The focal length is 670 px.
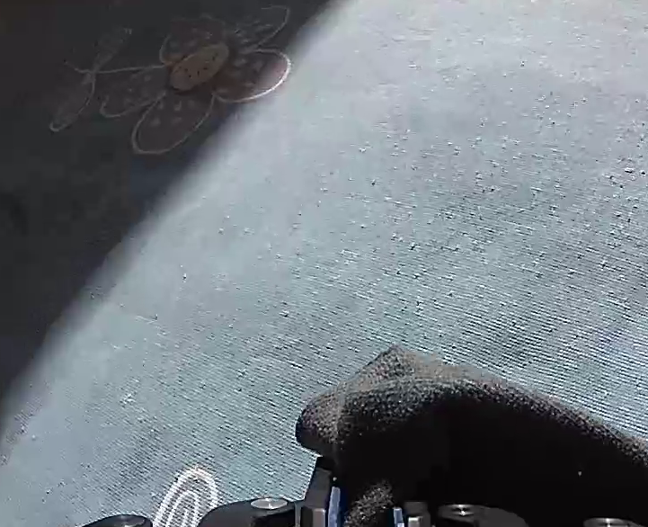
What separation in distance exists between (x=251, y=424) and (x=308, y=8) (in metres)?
0.337

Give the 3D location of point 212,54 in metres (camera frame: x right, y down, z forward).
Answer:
(-0.087, -0.161, 0.495)

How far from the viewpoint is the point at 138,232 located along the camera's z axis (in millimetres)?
386

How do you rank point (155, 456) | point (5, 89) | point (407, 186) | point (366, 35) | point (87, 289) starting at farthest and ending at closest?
point (5, 89) → point (366, 35) → point (87, 289) → point (407, 186) → point (155, 456)

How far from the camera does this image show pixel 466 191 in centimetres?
31.0

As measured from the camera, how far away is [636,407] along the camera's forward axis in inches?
8.53

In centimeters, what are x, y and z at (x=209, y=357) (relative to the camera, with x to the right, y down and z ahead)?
(-5.3, 4.3, 30.5)

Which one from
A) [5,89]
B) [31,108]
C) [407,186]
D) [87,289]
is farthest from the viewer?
[5,89]

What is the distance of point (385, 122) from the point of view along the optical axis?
36.5 cm

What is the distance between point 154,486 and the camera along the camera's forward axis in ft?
0.892

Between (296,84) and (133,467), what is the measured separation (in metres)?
0.257

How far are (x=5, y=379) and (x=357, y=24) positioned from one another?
1.052 ft

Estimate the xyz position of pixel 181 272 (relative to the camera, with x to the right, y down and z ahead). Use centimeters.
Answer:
(-7.5, 0.4, 34.9)

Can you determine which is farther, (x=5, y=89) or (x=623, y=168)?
(x=5, y=89)

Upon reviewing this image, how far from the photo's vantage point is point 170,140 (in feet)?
1.437

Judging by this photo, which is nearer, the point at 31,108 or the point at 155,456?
the point at 155,456

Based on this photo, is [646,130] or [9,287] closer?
[646,130]

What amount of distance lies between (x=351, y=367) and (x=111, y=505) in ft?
0.407

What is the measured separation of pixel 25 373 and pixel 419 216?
0.233 meters

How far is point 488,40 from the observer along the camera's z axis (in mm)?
379

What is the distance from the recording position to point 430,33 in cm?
40.5

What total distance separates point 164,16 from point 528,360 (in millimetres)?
491

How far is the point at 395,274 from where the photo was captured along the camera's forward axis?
11.60 inches
